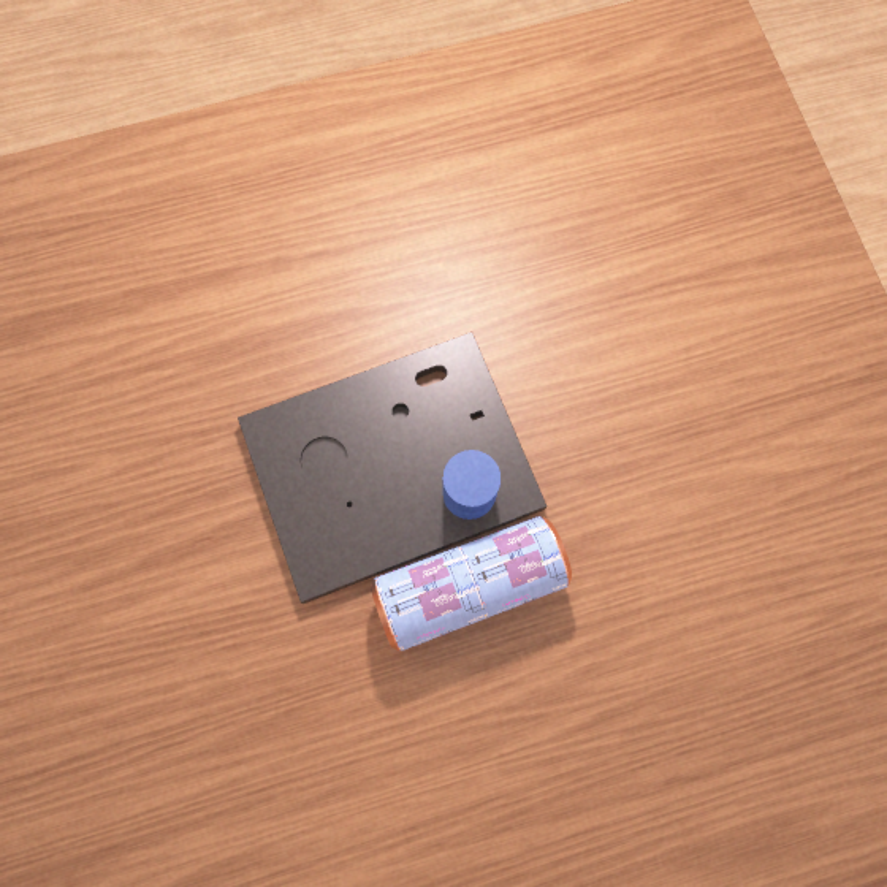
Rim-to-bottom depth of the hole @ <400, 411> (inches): 0.4 in
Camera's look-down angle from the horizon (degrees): 75°
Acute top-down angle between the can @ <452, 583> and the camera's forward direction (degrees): 69°
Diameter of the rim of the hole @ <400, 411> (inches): 0.5 in
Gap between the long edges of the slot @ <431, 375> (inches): 0.5 in
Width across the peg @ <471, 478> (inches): 1.5 in
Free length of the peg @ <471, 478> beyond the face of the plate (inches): 2.0 in
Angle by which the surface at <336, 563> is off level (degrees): 0°
